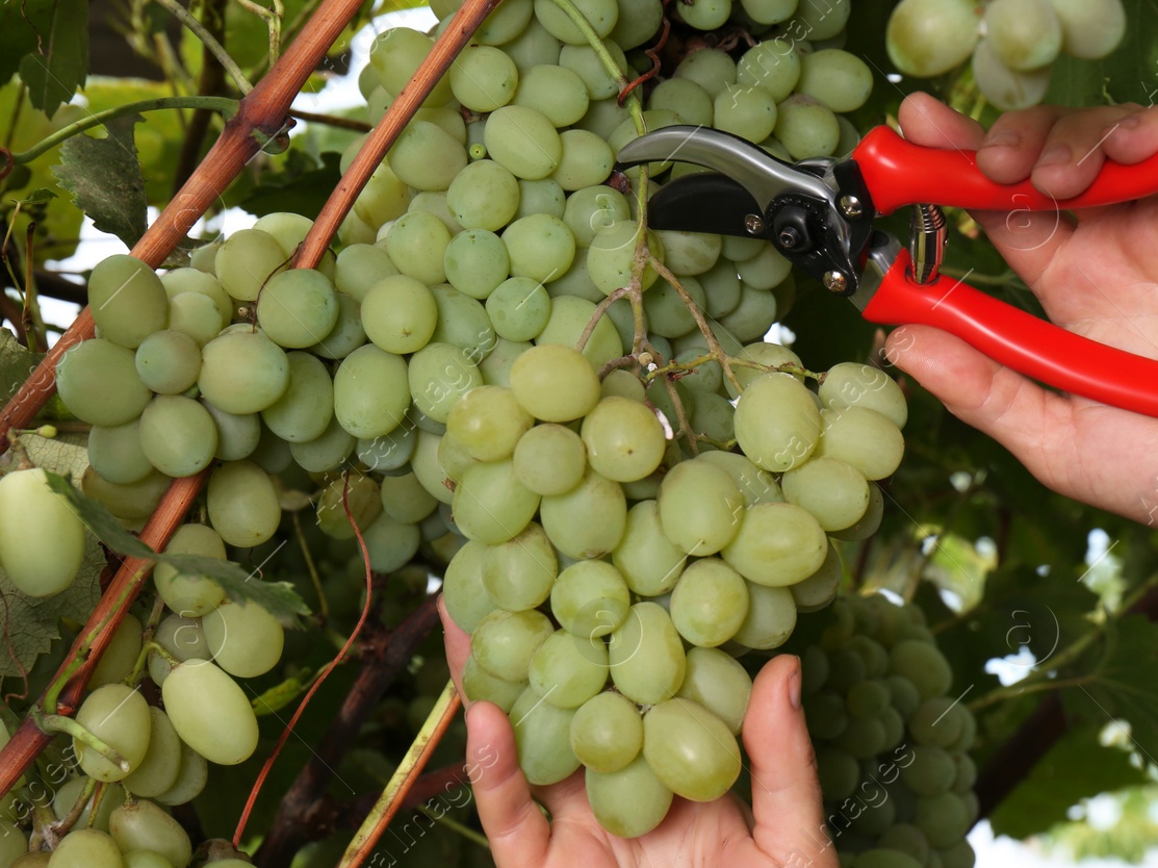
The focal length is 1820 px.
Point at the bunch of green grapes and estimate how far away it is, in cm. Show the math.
Location: (648, 557)
Endpoints: (518, 743), (798, 360)
Apparent size = √((798 − 518)² + (743 − 360)²) = 474 px
Physical size ≈ 13.6 cm
Distance = focal length × physical size / apparent size = 1820 × 13.6 / 474 = 52.2 cm
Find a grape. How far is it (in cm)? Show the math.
Location: (690, 750)
Endpoints: (653, 709), (726, 790)
Apparent size = √((726 − 653)² + (790 − 709)²) = 109 px
Physical size ≈ 3.1 cm
Distance = focal length × physical size / apparent size = 1820 × 3.1 / 109 = 51.8 cm
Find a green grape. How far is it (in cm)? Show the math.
Location: (210, 712)
Endpoints: (177, 667), (246, 759)
Apparent size = √((246 − 177)² + (759 − 667)²) = 115 px
Physical size ≈ 3.3 cm
Distance = focal length × physical size / apparent size = 1820 × 3.3 / 115 = 52.2 cm
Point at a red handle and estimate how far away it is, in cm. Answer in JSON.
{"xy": [974, 190], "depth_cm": 58.1}
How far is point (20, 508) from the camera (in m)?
0.49
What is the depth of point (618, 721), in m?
0.51
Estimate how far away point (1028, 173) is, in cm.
57.5
